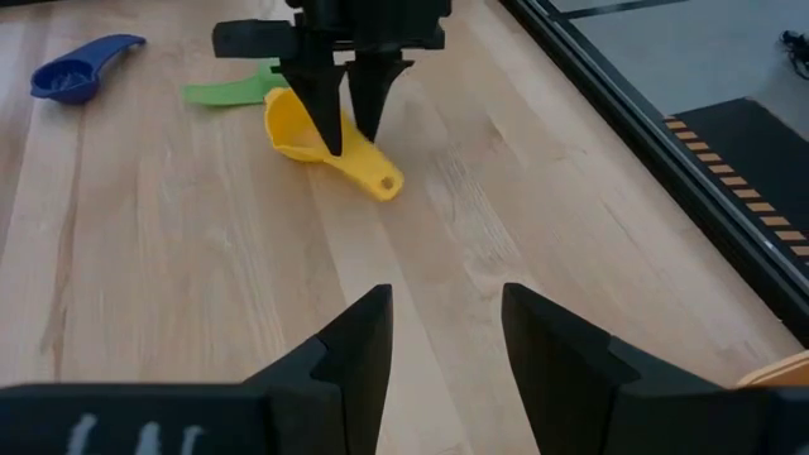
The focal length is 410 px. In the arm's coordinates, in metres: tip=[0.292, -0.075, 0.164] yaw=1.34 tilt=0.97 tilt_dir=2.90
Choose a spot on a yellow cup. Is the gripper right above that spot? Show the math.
Yellow cup: at (367, 166)
Going straight down, the gripper lands at: (419, 423)
Gap right in the image ~ -0.041 m
Gap up in the image ~ 0.186 m
Image right, in the arm's axes = (cos(yaw), sin(yaw)) = (cos(1.34), sin(1.34)) = (0.229, 0.973)
Image up, in the arm's axes = (-sin(yaw), cos(yaw)) = (-0.973, 0.229)
Move = gap right * image right + gap up * image up = -0.041 * (0.229, 0.973) + 0.186 * (-0.973, 0.229) = (-0.190, 0.003) m
New position = tip + move = (0.292, -0.075) + (-0.190, 0.003) = (0.102, -0.072) m
Length of the move = sqrt((-0.190)**2 + 0.003**2) = 0.190 m
Lined up (within 0.02 m)? 0.190 >= 0.02, so no
